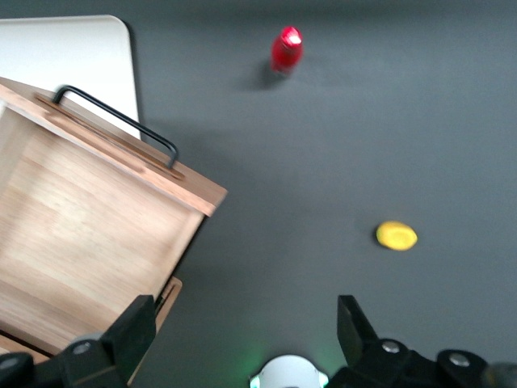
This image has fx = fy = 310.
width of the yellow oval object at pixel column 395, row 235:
7.9 centimeters
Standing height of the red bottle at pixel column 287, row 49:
18.6 centimeters
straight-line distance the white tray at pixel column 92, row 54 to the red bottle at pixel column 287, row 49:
41.0 centimeters
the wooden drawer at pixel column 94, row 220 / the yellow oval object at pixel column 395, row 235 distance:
56.9 centimeters
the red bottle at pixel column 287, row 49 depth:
46.8 centimeters
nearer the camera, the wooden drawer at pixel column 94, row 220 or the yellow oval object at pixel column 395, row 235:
The wooden drawer
